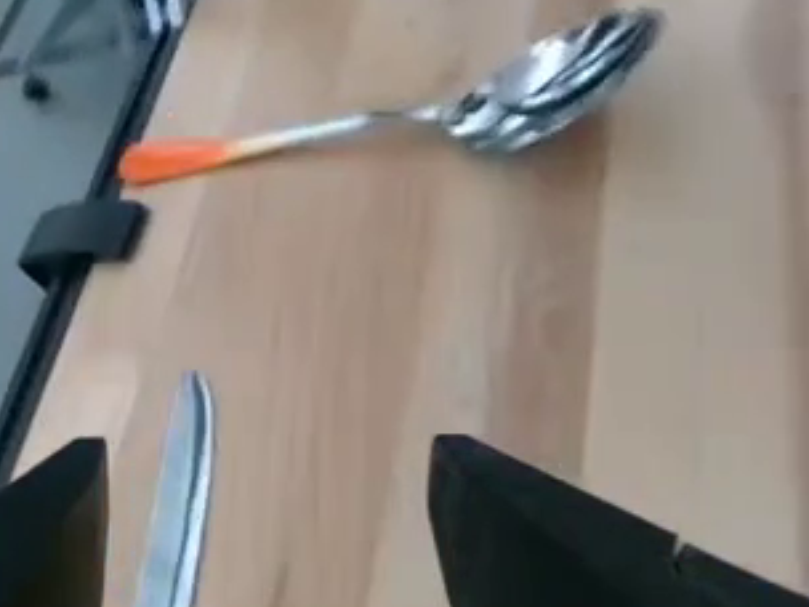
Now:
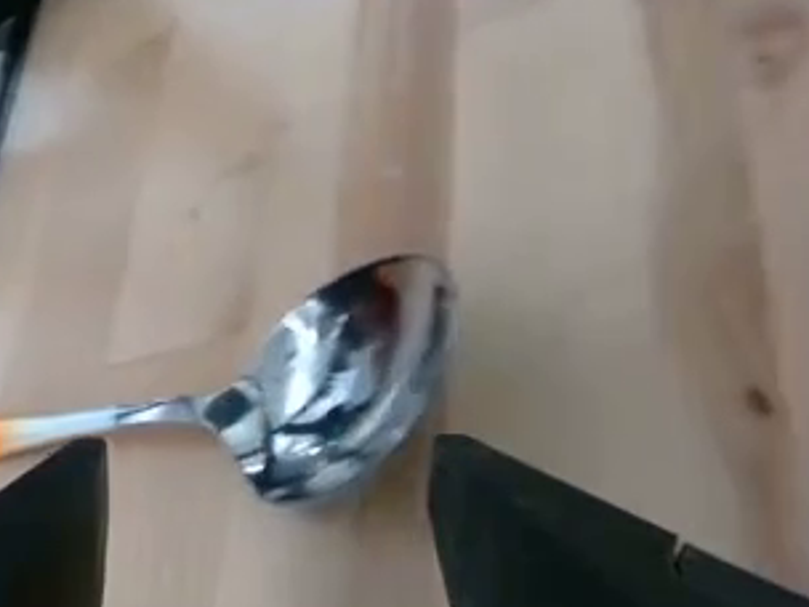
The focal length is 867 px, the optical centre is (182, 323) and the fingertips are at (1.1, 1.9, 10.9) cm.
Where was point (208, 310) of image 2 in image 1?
[428, 69]
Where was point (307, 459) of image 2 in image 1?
[516, 130]
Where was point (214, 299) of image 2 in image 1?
[432, 63]
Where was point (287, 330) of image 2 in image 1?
[525, 54]
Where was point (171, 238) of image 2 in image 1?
[391, 32]
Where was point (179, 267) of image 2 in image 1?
[399, 51]
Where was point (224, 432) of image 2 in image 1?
[455, 122]
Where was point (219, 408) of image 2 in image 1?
[452, 108]
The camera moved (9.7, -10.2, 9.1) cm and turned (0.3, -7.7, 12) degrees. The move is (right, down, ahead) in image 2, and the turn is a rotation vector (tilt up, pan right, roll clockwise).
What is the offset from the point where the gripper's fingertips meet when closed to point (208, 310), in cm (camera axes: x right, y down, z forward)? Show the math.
In image 1: (428, 69)
Lens distortion: small
Without the rotation = (428, 69) rotated by (-0.3, 7.7, -12) degrees = (497, 3)
Disparity in y = 3 − 310 = -307 px
Pixels from centre = 3 − 323 = -320 px
Depth = (focal length × move down − pixels from centre × move ahead) ÷ disparity = (867 × (-10.2) − (-320) × 9.1) ÷ (-307) = (-8843.4 − (-2912)) ÷ (-307) = -5931.4 ÷ (-307) = 19.3 cm
Right of the camera = (x − centre x) × depth ÷ focal length = (208 − 182) × 19.3 ÷ 867 = 0.6 cm
Down from the camera = (y − centre y) × depth ÷ focal length = (310 − 323) × 19.3 ÷ 867 = -0.3 cm
From the fingertips = (right, down, depth) − fingertips = (0.6, -0.3, 19.3) − (1.1, 1.9, 10.9) = (-0.5, -2.2, 8.4) cm
Is that point where the fingertips would close? no
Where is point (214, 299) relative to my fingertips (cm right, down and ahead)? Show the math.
In image 1: (432, 63)
Lens distortion: small
Without the rotation = (432, 63) rotated by (-0.3, 7.7, -12) degrees = (499, -4)
Disparity in y = -4 − 299 = -303 px
Pixels from centre = -4 − 323 = -327 px
Depth = (focal length × move down − pixels from centre × move ahead) ÷ disparity = (867 × (-10.2) − (-327) × 9.1) ÷ (-303) = (-8843.4 − (-2975.7)) ÷ (-303) = -5867.7 ÷ (-303) = 19.4 cm
Right of the camera = (x − centre x) × depth ÷ focal length = (214 − 182) × 19.4 ÷ 867 = 0.7 cm
Down from the camera = (y − centre y) × depth ÷ focal length = (299 − 323) × 19.4 ÷ 867 = -0.5 cm
From the fingertips = (right, down, depth) − fingertips = (0.7, -0.5, 19.4) − (1.1, 1.9, 10.9) = (-0.4, -2.4, 8.5) cm
Is that point where the fingertips would close? no
